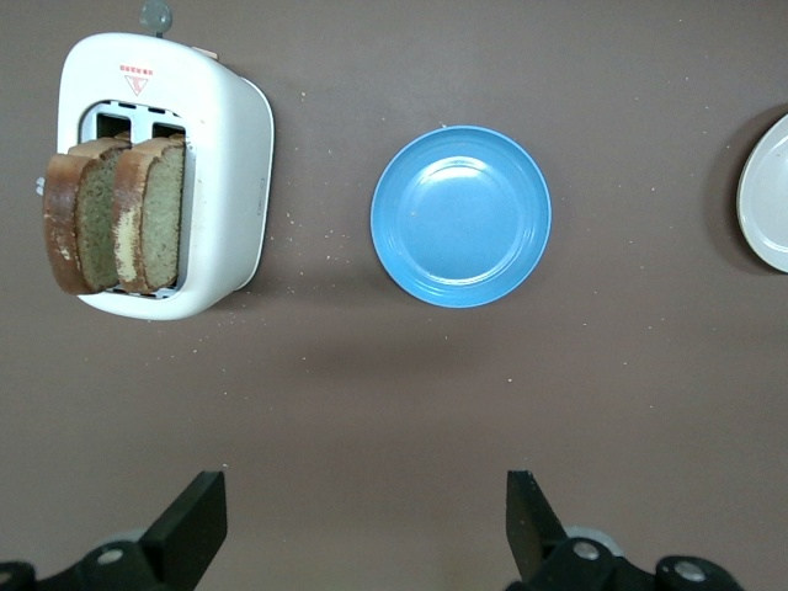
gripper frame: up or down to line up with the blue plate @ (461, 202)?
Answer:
In the gripper frame, the vertical direction toward the blue plate @ (461, 202) is up.
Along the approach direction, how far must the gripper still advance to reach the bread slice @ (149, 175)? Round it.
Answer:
The forward offset of the bread slice @ (149, 175) from the gripper's fingertips along the tool axis is 16 centimetres.
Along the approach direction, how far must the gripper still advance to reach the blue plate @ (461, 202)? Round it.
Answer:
The forward offset of the blue plate @ (461, 202) from the gripper's fingertips along the tool axis is 39 centimetres.
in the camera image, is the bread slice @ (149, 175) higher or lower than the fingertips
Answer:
The bread slice @ (149, 175) is higher in the camera image.
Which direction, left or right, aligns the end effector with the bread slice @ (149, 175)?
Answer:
The side of the gripper that the bread slice @ (149, 175) is on is the left.
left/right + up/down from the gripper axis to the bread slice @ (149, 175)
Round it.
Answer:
The in-plane displacement from the gripper axis to the bread slice @ (149, 175) amounts to 15 centimetres left and 13 centimetres up.
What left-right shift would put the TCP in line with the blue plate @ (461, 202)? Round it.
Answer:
The horizontal offset in the image from the tool tip to the blue plate @ (461, 202) is 8 centimetres right.
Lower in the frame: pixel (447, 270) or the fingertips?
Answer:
The fingertips are lower in the frame.
